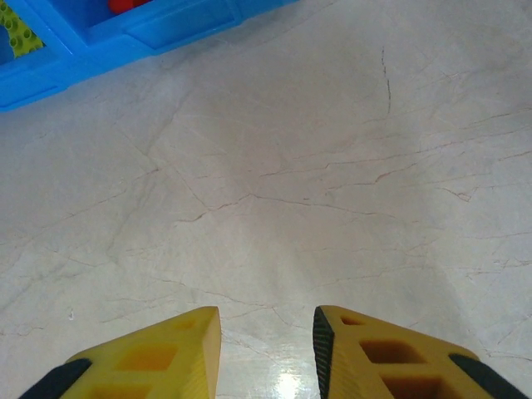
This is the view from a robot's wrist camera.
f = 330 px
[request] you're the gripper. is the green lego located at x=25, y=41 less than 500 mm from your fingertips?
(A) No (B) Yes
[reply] B
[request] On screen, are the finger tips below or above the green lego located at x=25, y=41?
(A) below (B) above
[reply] A
